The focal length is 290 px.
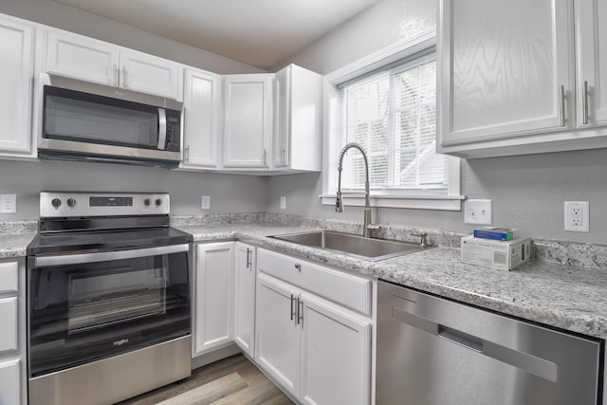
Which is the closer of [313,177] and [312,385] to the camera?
[312,385]

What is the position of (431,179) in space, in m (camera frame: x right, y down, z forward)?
(0.77, -0.14, 1.74)

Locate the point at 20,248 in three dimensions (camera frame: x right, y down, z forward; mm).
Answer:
(-1357, 218, 1380)

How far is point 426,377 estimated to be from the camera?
0.97 metres

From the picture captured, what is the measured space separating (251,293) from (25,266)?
3.83ft

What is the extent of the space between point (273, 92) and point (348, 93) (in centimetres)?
61

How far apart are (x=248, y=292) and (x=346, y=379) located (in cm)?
91

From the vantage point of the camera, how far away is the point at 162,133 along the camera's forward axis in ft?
6.51

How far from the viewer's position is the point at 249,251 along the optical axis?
1937 mm

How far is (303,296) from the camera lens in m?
1.49

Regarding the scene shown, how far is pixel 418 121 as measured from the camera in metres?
1.81

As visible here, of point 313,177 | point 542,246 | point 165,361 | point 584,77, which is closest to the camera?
point 584,77

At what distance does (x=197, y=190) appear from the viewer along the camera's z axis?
8.41 ft

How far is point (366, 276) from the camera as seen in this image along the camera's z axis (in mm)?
1186

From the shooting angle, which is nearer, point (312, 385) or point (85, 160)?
point (312, 385)

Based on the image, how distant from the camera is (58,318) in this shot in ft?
4.75

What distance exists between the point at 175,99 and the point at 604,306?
8.02ft

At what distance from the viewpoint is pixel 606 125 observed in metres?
0.87

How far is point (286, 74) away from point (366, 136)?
0.78m

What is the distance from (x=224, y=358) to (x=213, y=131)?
1757 millimetres

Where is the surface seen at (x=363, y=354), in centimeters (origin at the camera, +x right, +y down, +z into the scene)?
(25, 62, 118)

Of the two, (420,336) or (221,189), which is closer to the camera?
(420,336)

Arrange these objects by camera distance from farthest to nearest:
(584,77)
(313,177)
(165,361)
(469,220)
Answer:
(313,177), (165,361), (469,220), (584,77)
